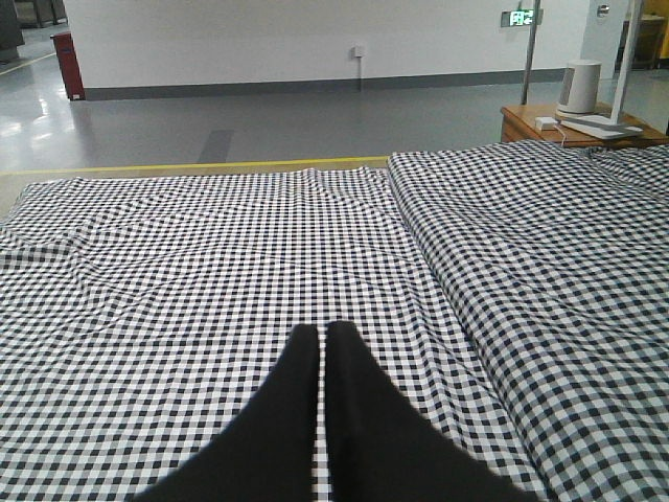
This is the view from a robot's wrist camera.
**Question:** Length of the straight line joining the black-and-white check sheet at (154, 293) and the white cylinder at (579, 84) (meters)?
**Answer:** 1.59 m

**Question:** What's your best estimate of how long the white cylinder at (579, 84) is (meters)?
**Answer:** 0.18 m

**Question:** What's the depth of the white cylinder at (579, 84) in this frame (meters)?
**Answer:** 1.79 m

